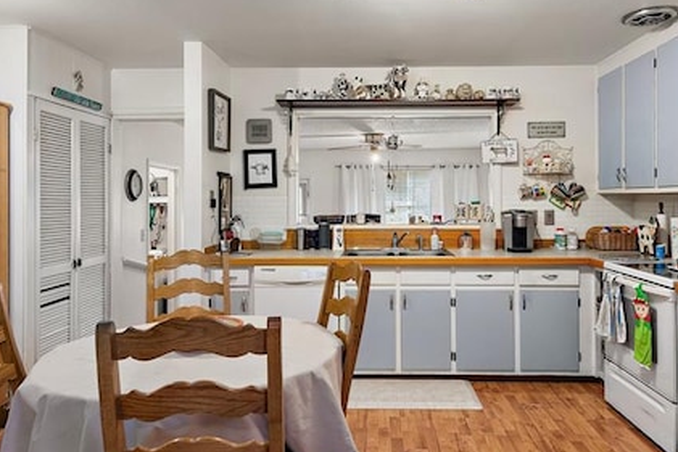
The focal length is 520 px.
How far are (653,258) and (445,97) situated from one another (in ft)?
6.38

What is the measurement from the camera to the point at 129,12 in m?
3.04

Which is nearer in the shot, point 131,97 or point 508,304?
point 508,304

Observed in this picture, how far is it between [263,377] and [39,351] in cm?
270

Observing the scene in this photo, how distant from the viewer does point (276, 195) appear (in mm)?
4423

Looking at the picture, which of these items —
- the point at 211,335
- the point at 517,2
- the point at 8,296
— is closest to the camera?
the point at 211,335

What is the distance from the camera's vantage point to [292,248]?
4.38 m

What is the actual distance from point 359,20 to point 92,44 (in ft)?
6.43

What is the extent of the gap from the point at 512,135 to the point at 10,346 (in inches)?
144

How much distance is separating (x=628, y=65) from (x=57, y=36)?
12.9 ft

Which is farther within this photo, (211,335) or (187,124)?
(187,124)

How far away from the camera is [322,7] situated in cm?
289

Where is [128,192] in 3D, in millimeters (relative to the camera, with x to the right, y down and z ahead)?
(-1842, -309, 4710)

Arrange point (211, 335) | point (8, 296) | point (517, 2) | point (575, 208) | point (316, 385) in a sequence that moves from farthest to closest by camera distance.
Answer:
point (575, 208)
point (8, 296)
point (517, 2)
point (316, 385)
point (211, 335)

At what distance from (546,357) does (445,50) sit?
2326 mm

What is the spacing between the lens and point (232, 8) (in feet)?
9.67

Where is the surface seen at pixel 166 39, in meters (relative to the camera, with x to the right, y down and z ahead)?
(-1.16, -1.28, 3.56)

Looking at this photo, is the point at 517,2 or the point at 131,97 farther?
the point at 131,97

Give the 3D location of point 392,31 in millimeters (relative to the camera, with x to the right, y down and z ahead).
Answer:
(348, -1267, 3303)

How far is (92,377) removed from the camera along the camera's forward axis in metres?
1.60

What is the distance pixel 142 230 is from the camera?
4930mm

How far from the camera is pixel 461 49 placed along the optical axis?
3700mm

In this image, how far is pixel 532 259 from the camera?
3.60m
